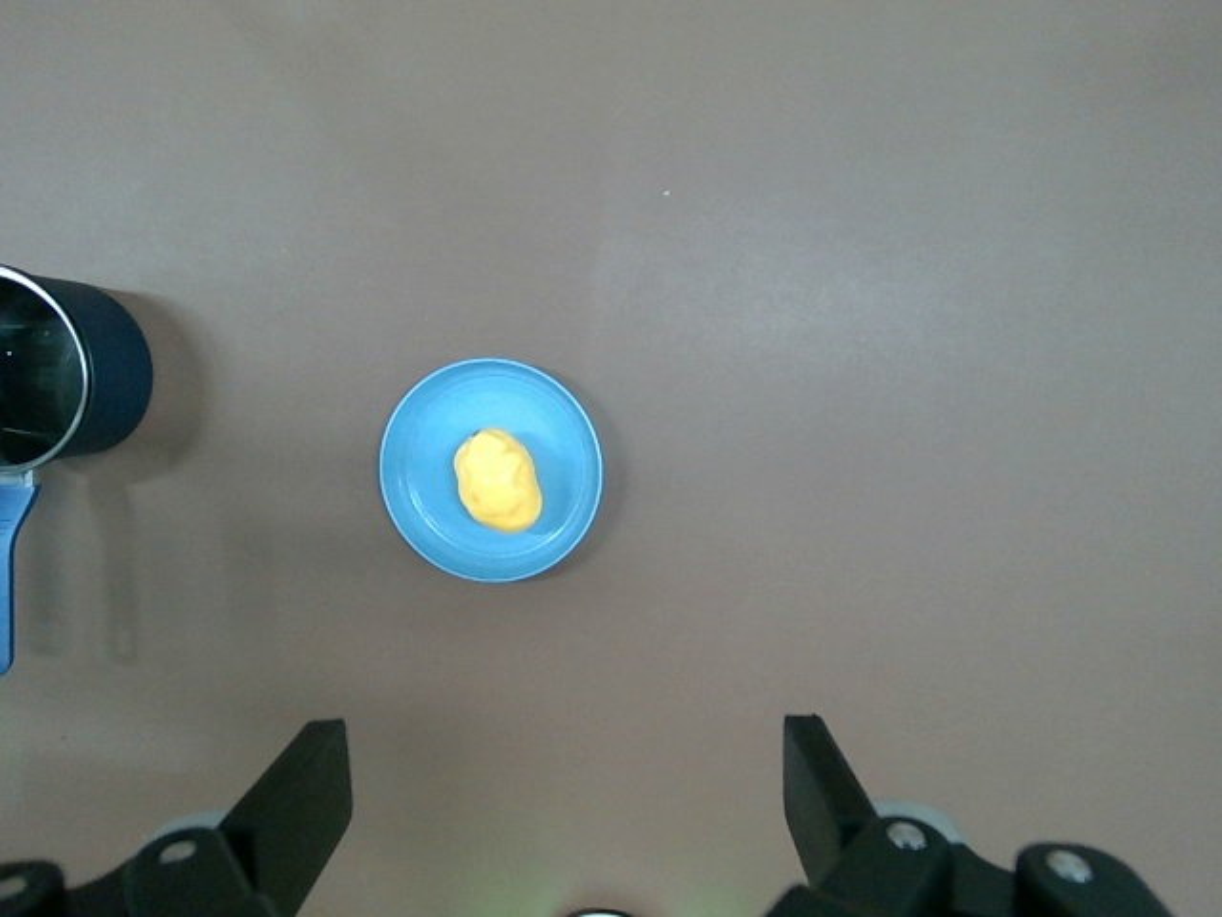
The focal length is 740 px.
- Which would need the smaller protective sleeve, the blue plate near x=468, y=396 or the yellow potato?
- the yellow potato
- Claim one: the yellow potato is longer than the blue plate near x=468, y=396. Claim two: the yellow potato is shorter than the blue plate near x=468, y=396. Which one can be rejected, claim two or claim one?
- claim one
